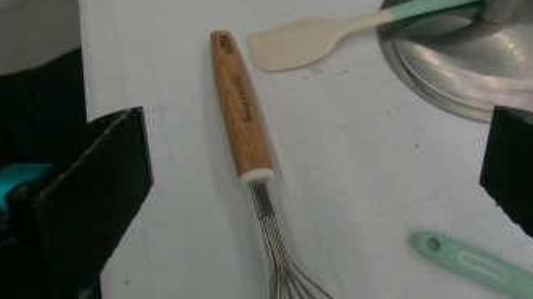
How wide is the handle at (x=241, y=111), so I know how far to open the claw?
Roughly 2.1 cm.
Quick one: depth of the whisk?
Roughly 19.5 cm.
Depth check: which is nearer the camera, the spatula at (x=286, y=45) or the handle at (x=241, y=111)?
The handle.
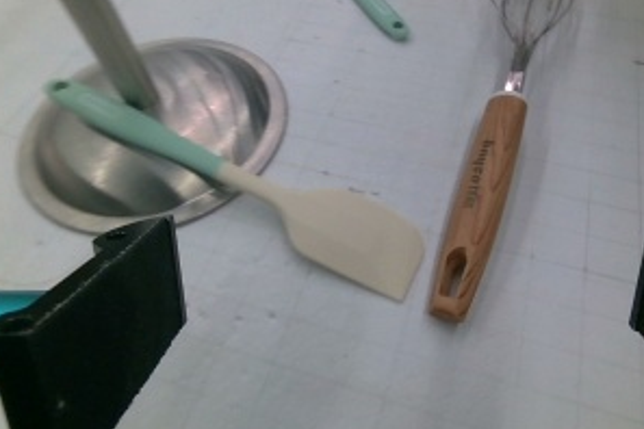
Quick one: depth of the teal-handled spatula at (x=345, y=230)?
Roughly 22.0 cm.
